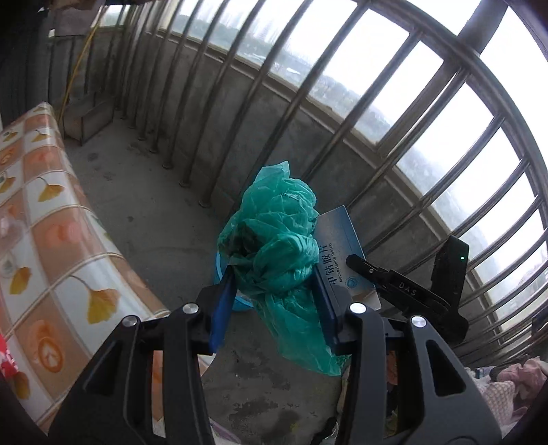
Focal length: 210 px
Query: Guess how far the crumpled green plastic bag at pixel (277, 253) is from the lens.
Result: Around 96 mm.
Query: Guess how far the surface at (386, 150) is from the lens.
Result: Around 583 mm.
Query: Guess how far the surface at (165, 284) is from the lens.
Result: Around 647 mm.
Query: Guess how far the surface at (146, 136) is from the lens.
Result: Around 976 mm.
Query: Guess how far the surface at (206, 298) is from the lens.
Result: Around 85 mm.
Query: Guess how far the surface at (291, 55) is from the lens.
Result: Around 508 mm.
